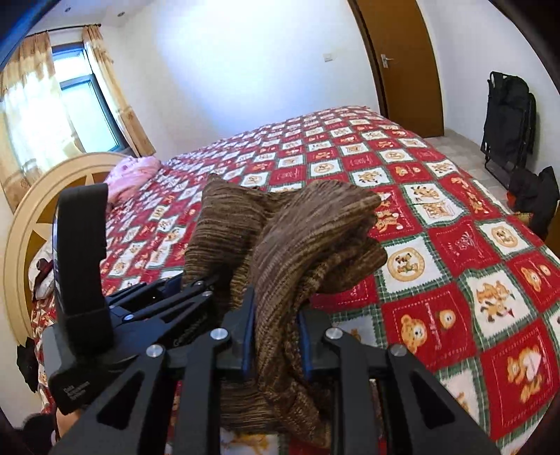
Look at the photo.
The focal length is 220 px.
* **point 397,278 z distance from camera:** 22.7 centimetres
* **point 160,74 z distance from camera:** 158.2 centimetres
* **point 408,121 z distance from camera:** 185.3 centimetres
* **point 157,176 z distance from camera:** 114.3 centimetres
